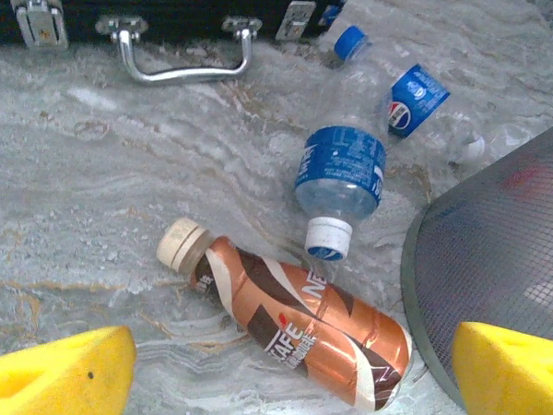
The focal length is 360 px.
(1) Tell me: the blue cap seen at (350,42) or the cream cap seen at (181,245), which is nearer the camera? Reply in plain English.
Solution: Looking at the blue cap seen at (350,42) and the cream cap seen at (181,245), the camera sits closer to the cream cap.
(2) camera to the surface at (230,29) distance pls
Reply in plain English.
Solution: Seen from the camera, the surface at (230,29) lies at a depth of 30 centimeters.
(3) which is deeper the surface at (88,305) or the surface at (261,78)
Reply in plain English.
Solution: Checking the surface at (88,305) against the surface at (261,78), the farther from the camera turns out to be the surface at (261,78).
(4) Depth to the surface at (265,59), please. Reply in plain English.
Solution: The surface at (265,59) appears at a camera distance of 34 centimeters.
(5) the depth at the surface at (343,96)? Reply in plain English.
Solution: The surface at (343,96) has a depth from the camera of 27 centimeters.
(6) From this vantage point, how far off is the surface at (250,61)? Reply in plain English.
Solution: The range from the camera to the surface at (250,61) is 31 centimeters.
